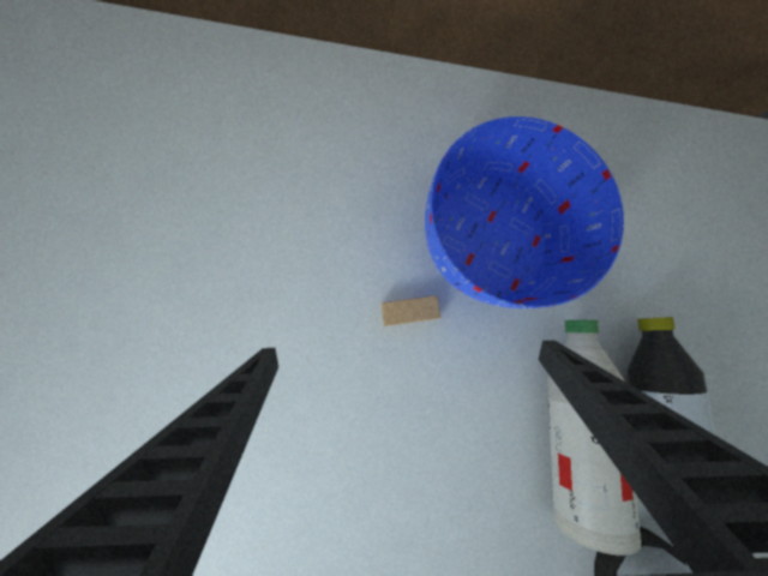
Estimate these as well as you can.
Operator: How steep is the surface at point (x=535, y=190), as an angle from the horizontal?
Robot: 71 deg
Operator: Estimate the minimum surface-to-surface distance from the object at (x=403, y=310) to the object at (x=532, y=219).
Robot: 0.02m
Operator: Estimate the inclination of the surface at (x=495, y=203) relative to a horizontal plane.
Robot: 0 deg
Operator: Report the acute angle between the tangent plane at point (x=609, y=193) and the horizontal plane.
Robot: 88 deg
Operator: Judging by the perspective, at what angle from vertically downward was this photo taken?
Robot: 9 deg
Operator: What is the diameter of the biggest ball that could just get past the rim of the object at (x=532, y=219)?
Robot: 0.17m
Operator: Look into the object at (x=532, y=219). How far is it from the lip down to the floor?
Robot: 0.09m
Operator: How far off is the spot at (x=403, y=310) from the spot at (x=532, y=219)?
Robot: 0.19m
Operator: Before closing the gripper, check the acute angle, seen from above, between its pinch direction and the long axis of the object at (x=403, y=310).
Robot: 7 deg
